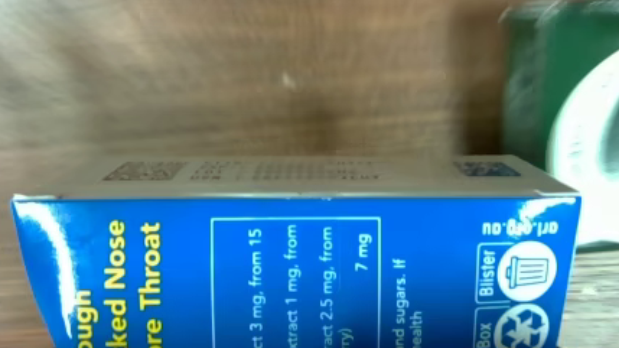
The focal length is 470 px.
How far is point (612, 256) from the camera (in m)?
0.15
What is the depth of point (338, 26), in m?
0.13
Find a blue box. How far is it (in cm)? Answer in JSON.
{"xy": [271, 292], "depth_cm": 6.4}
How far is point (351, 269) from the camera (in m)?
0.06
